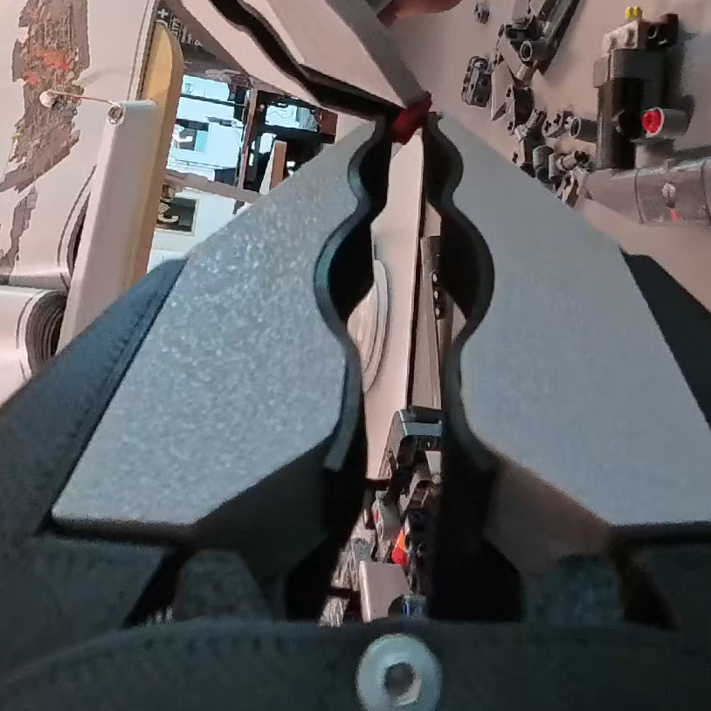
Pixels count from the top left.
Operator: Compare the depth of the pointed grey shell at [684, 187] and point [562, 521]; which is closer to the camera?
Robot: Point [562, 521]
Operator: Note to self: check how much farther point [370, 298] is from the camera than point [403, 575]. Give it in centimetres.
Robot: Approx. 21.9 cm
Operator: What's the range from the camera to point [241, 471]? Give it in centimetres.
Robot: Approx. 7.3 cm
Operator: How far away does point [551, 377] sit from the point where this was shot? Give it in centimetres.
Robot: Approx. 7.8 cm
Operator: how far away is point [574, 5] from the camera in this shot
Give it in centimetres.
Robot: Approx. 22.7 cm
